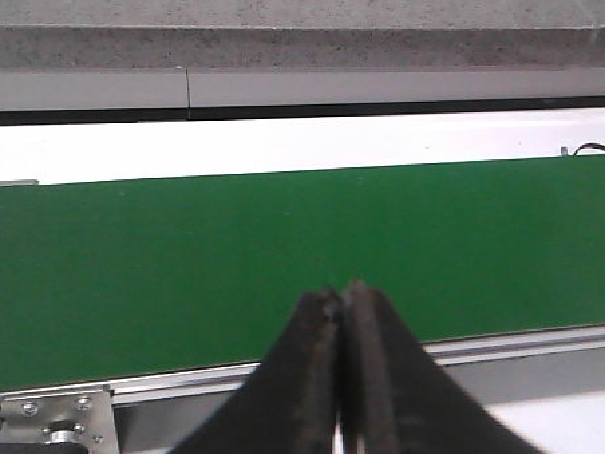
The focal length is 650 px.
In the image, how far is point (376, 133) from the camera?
606 mm

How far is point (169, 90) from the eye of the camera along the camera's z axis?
587mm

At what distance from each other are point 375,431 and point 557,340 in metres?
0.327

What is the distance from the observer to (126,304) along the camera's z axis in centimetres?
36.5

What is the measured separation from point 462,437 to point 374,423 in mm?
11

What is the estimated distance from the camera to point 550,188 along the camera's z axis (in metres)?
0.453

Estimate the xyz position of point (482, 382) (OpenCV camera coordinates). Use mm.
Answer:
(115, 99, 424)

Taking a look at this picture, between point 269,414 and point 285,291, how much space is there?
0.984 feet

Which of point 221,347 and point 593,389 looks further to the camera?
point 593,389

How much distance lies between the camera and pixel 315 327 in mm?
100

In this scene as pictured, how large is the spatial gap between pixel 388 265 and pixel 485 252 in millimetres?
63

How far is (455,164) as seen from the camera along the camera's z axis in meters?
0.468

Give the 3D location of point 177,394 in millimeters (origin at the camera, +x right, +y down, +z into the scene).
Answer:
(-63, 85, 345)

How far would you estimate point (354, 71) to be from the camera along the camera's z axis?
0.595 m

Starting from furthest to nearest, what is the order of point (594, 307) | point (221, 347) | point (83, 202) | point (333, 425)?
point (83, 202), point (594, 307), point (221, 347), point (333, 425)

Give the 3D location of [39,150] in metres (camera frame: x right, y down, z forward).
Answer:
(-0.219, -0.064, 0.561)

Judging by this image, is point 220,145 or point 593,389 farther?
point 220,145

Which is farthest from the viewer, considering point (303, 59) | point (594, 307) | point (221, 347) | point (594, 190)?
point (303, 59)

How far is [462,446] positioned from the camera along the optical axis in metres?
0.069

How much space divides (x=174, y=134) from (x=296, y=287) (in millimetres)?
262

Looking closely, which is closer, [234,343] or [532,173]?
[234,343]

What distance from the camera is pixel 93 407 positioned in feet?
1.107
